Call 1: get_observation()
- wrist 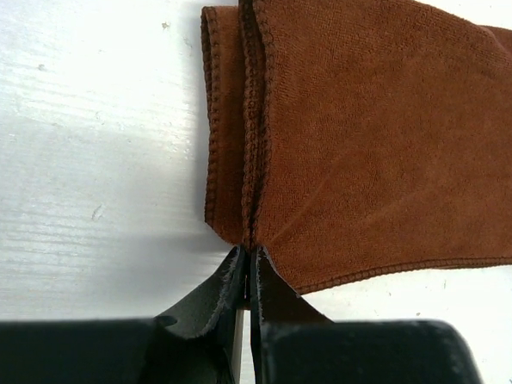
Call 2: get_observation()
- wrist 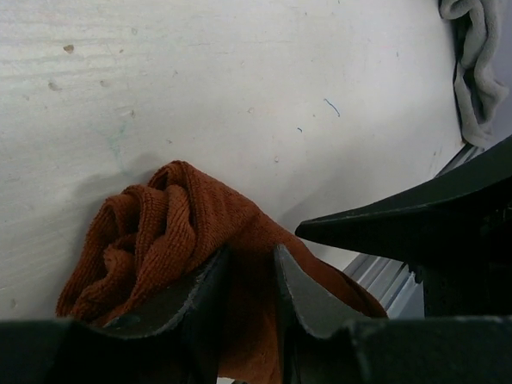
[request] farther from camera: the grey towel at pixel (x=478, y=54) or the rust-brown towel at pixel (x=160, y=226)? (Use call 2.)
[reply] the grey towel
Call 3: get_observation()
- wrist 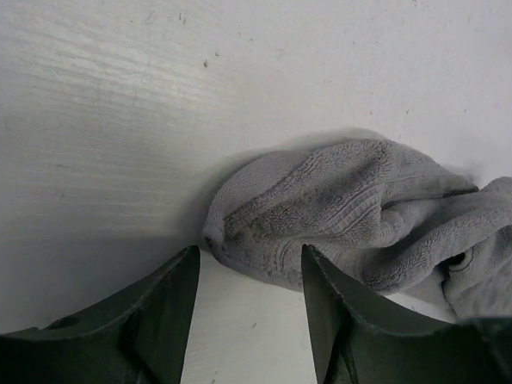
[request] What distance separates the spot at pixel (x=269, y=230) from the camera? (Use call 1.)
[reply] ~168 millimetres
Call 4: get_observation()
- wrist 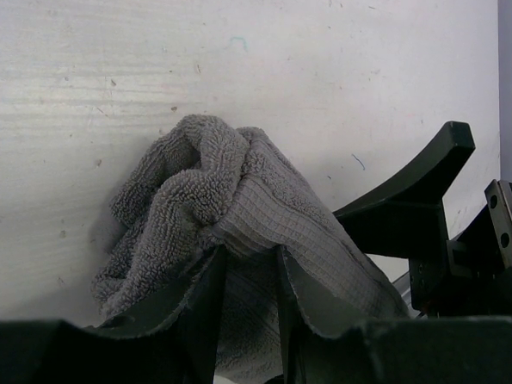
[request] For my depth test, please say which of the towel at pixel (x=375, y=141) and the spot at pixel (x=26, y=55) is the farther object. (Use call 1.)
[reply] the towel at pixel (x=375, y=141)
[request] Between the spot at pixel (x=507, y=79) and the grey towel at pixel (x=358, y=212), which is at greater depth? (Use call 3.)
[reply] the spot at pixel (x=507, y=79)
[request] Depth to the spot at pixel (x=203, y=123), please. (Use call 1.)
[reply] ~168 millimetres
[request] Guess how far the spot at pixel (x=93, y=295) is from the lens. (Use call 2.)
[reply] ~110 millimetres
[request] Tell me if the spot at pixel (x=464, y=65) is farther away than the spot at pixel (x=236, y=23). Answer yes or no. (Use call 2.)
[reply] yes
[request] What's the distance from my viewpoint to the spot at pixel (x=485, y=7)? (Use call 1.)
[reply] ~217 millimetres
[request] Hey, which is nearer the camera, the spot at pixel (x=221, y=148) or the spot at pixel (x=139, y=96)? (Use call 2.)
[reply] the spot at pixel (x=139, y=96)
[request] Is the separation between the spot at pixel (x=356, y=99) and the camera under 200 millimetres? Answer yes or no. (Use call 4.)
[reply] no
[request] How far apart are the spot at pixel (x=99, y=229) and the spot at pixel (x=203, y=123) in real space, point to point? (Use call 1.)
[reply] ~71 millimetres
